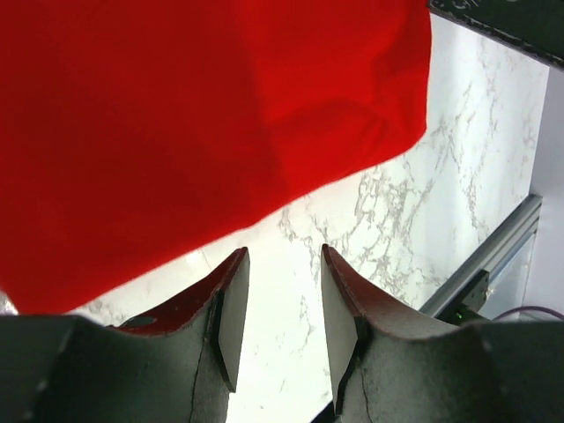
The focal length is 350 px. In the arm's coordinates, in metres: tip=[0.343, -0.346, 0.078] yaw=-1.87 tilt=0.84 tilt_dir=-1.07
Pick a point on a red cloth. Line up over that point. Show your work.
Red cloth: pixel (165, 122)
Going straight down, the gripper lands at: (225, 224)
Gap right in the image ≈ -0.028 m
Gap up in the image ≈ 0.055 m
Image right, in the arm's axes = (cos(yaw), sin(yaw)) = (cos(-1.87), sin(-1.87)) = (-0.295, -0.956)
Image up, in the arm's axes = (-sin(yaw), cos(yaw)) = (0.956, -0.295)
Move = gap right × image right + gap up × image up = -0.028 × (-0.295, -0.956) + 0.055 × (0.956, -0.295) = (0.061, 0.011) m
Target = tip + move = (0.343, -0.346) + (0.061, 0.011) = (0.404, -0.335) m
Length of the move = √(0.061² + 0.011²) = 0.062 m
Already lined up (within 0.02 m)? 0.062 ≥ 0.02, so no
